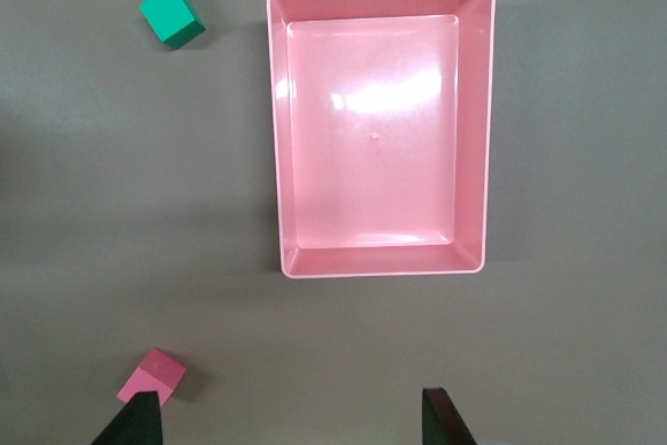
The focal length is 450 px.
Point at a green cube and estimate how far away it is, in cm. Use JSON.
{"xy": [169, 12], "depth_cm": 51.7}
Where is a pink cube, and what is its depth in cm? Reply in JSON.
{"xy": [159, 374], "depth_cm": 63.4}
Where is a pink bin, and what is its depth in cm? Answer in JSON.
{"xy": [381, 67], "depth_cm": 56.9}
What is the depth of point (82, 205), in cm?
62.4
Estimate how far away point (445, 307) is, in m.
0.640
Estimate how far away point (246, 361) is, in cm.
67.1
